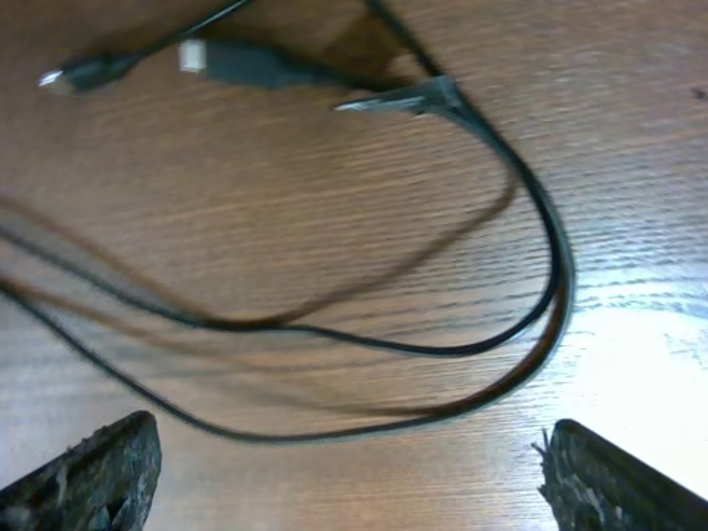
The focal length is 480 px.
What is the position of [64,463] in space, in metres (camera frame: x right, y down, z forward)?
(-0.042, 0.029, 0.070)

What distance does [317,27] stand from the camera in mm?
140

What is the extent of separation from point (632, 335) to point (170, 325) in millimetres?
171

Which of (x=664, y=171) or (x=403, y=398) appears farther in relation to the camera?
(x=403, y=398)

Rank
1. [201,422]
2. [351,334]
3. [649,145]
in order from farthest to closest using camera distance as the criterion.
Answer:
[201,422] > [351,334] > [649,145]

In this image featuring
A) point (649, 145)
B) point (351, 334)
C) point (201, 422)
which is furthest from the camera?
point (201, 422)

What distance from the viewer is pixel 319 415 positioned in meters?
0.197

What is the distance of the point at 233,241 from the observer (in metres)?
0.169

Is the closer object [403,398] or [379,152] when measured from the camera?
[379,152]

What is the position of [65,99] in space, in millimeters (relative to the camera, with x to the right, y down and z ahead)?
(-94, -54, 155)

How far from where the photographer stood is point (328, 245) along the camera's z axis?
0.547ft

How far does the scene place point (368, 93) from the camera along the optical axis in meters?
0.146

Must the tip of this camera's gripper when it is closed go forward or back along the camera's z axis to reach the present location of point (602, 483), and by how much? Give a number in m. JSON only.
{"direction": "back", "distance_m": 0.022}

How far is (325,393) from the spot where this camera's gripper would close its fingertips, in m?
0.099

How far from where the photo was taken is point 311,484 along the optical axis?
0.698ft

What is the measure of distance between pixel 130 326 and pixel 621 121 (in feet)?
0.612

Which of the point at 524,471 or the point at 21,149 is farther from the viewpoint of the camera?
the point at 524,471

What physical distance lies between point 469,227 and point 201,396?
12.8 cm

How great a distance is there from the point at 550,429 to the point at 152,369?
0.531 feet

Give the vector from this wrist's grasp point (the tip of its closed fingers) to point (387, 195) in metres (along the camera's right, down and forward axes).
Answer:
(0.011, -0.058, 0.063)

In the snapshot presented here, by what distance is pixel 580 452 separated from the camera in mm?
80

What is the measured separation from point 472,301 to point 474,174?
4.5 centimetres

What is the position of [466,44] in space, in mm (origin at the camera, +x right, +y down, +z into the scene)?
(33, -64, 138)

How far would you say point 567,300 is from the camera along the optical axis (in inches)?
6.57

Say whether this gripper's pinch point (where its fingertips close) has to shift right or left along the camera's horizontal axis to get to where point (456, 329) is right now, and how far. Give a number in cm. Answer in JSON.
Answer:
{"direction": "right", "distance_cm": 3.7}

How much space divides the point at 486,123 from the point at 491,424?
0.117 meters

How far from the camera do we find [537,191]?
0.502ft
